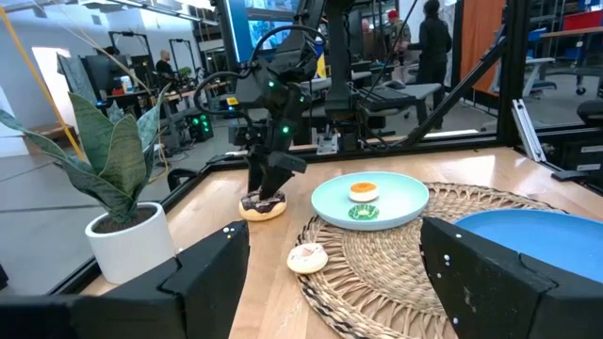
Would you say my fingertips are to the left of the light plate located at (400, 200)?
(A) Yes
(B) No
(A) Yes
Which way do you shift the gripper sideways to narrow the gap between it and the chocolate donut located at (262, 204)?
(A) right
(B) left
(B) left
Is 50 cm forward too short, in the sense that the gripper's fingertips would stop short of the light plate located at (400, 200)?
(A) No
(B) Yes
(A) No
